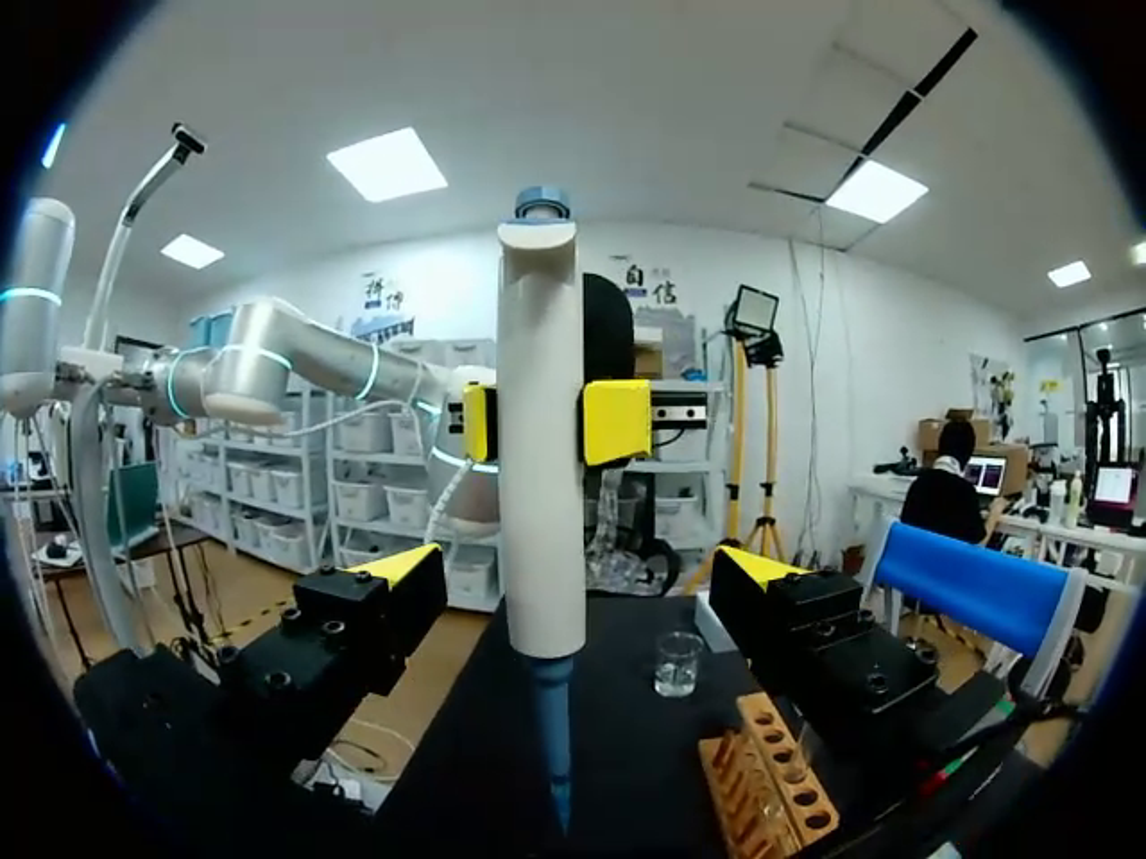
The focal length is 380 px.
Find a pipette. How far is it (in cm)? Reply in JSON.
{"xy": [541, 503], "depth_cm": 9.8}
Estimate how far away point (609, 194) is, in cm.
213.8
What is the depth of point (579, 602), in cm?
10.3
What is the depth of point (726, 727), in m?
0.326
